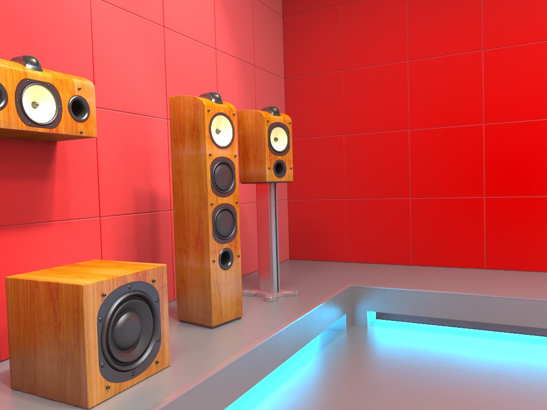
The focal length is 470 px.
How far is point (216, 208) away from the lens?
6.85 ft

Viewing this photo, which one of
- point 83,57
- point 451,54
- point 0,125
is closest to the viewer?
point 0,125

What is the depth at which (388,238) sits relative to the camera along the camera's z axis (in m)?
3.58

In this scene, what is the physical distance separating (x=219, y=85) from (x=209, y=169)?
3.85 ft

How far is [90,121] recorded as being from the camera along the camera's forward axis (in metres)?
1.84

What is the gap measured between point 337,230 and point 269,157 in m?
1.41

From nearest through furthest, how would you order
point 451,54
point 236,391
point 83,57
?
point 236,391
point 83,57
point 451,54

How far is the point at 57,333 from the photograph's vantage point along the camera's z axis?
1389mm

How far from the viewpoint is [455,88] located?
10.8ft

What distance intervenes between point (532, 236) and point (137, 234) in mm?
2516

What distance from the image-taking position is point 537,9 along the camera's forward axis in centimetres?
306

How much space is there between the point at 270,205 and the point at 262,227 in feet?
0.47

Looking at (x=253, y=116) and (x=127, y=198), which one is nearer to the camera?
(x=127, y=198)

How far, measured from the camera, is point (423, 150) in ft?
11.2

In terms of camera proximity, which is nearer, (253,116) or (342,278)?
(253,116)

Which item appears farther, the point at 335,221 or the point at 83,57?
the point at 335,221

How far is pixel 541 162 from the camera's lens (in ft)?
10.1

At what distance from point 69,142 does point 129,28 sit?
2.31 ft

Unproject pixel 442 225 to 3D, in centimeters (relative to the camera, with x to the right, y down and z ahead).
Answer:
(121, 14, 339)

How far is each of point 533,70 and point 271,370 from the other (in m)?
2.57

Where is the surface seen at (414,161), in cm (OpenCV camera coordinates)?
(103, -32, 346)

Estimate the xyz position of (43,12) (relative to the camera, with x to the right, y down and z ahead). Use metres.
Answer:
(-0.93, -0.78, 1.92)

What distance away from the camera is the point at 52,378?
141 centimetres
